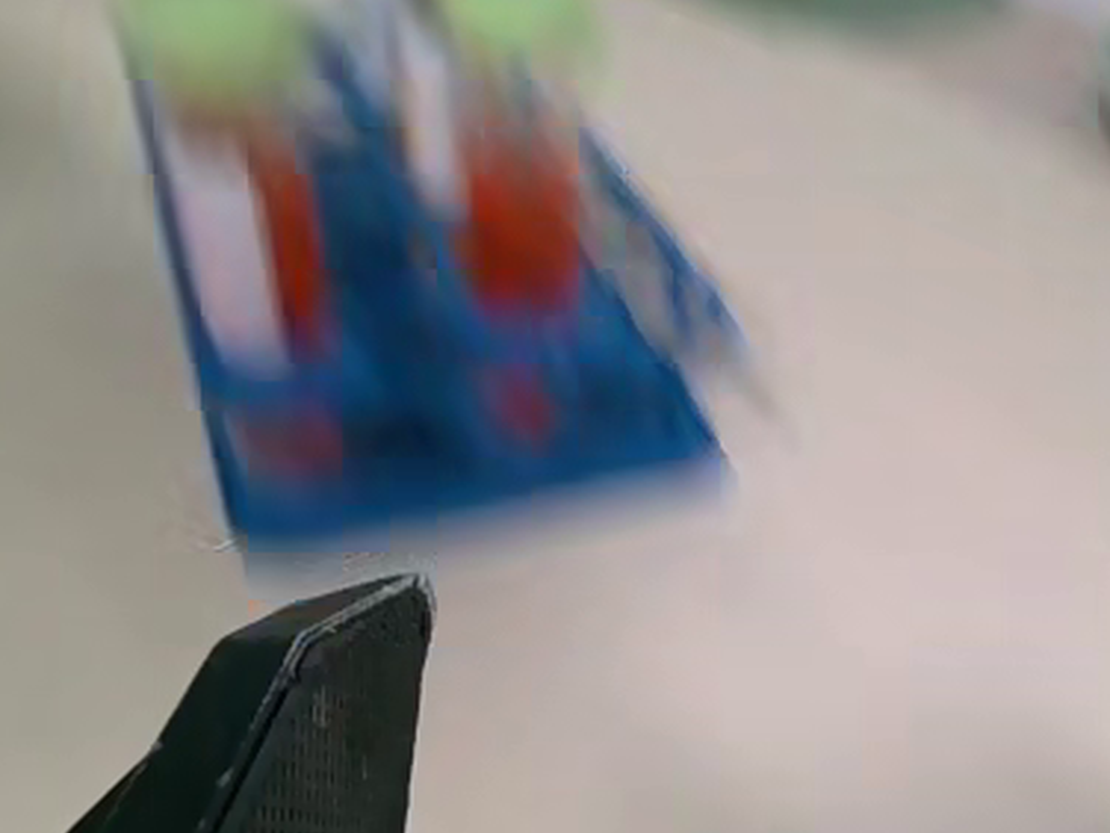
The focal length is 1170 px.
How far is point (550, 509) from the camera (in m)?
0.29
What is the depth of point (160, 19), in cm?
20.4
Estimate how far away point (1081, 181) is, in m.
0.47
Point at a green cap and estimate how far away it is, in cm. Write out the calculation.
Pixel: (211, 31)
Endpoints: (125, 35), (305, 35)
Apparent size = 305 - 125 = 180 px
Actual size ≈ 3.5 cm
Distance = focal length · actual size / apparent size = 1170 · 3.5 / 180 = 22.8 cm
